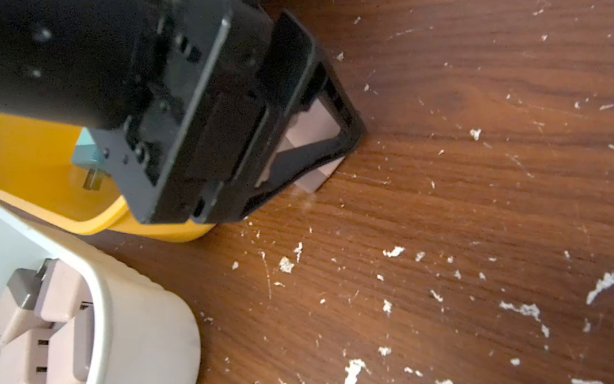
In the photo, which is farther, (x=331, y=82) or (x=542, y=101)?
(x=542, y=101)

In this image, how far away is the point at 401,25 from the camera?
240 mm

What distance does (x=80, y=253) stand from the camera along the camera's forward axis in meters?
0.220

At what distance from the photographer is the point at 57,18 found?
105 millimetres

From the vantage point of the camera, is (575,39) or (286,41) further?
(575,39)

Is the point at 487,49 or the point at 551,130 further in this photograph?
the point at 487,49

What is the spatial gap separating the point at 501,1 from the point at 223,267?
215 millimetres

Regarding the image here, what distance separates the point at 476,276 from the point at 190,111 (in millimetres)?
126

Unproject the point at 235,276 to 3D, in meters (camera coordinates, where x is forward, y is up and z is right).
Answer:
(0.242, -0.049, -0.042)

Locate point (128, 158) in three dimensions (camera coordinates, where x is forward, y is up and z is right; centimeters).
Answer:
(12.8, 0.9, -5.4)

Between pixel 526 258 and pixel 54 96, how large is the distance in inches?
6.60

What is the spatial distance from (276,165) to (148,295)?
0.108 meters

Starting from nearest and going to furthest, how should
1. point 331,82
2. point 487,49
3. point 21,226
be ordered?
point 331,82, point 487,49, point 21,226

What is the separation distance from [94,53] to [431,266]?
0.143 m

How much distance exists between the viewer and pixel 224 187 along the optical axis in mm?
133

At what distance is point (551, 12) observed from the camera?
183 millimetres

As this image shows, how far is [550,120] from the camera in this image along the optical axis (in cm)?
16.4

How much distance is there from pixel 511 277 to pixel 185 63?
0.456 ft

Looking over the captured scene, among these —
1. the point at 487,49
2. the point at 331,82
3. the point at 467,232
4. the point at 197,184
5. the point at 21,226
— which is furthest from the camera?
the point at 21,226

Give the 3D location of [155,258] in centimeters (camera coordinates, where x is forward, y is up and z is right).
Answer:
(29.7, -4.7, -10.8)

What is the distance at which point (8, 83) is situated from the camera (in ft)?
0.357

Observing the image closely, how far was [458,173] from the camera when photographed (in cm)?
18.1

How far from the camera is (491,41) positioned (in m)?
0.198
